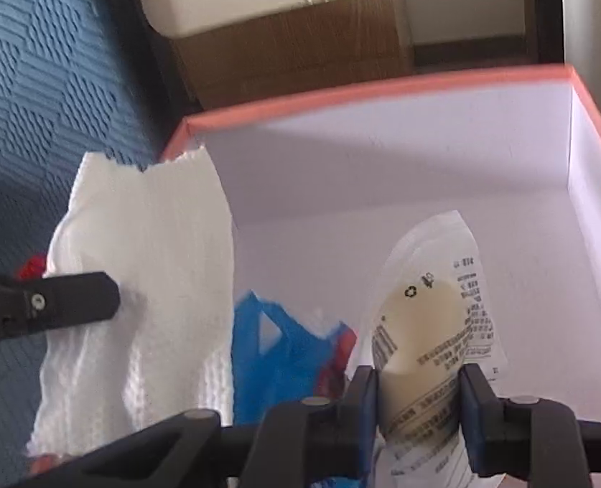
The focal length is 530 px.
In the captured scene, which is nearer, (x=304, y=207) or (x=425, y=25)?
(x=304, y=207)

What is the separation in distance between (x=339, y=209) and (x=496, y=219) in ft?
0.45

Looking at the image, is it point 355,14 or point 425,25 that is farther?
point 425,25

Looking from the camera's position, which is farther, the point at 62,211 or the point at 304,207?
the point at 62,211

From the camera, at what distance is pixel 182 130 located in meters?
0.41

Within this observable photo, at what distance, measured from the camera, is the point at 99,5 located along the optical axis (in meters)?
0.39

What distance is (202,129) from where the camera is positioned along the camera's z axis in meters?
0.42

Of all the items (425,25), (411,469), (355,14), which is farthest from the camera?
(425,25)

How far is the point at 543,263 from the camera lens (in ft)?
1.19

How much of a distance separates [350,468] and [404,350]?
45 millimetres

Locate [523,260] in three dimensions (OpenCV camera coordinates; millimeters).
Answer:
(165, 13, 371)

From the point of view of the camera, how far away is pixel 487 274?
374mm

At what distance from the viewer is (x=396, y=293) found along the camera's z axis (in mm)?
139

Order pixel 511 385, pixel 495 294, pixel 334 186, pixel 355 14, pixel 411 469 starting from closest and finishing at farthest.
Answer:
pixel 411 469
pixel 511 385
pixel 495 294
pixel 334 186
pixel 355 14

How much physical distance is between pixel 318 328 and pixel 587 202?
0.21 metres

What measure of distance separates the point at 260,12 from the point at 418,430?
0.35m

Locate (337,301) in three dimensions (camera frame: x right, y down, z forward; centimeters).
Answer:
(2.7, 4.4, 40.4)

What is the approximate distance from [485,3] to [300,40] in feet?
1.97

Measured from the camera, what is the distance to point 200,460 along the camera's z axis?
0.261 feet

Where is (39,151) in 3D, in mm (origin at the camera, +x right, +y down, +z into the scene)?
(-277, -94, 504)

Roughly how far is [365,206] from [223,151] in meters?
0.13

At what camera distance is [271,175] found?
1.464 feet

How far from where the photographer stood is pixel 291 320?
336 mm
